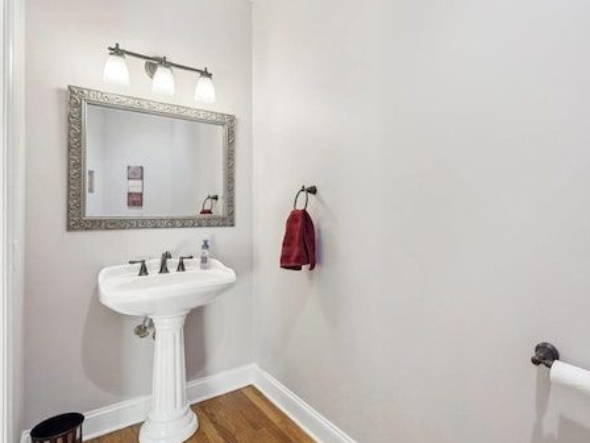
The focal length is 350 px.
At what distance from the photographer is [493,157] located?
41.6 inches

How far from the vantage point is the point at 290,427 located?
6.54ft

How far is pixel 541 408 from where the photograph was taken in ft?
3.16

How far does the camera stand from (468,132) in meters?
1.12

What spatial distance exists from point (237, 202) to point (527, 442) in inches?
76.6

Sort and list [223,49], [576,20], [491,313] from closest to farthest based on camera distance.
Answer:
[576,20] → [491,313] → [223,49]

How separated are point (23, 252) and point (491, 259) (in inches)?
80.3

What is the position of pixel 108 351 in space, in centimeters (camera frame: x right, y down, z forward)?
(-102, 72, 209)

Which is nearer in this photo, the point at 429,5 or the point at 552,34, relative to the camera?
the point at 552,34

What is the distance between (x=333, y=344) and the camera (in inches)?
69.7

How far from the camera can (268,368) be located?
2349 millimetres

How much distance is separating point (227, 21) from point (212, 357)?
222 cm

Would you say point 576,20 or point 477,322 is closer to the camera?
point 576,20

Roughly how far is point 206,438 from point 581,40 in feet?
7.63

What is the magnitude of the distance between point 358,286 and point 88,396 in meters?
1.60

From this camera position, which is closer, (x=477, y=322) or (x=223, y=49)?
(x=477, y=322)

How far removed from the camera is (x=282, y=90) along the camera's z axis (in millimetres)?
2106

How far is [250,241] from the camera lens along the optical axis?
2.46m

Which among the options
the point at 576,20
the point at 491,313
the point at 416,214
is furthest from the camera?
the point at 416,214

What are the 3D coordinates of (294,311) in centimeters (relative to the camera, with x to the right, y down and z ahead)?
(1, 53, 207)

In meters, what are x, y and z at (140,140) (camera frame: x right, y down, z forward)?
(-0.87, -0.47, 2.11)

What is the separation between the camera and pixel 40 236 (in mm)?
1882

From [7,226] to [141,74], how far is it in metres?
1.18
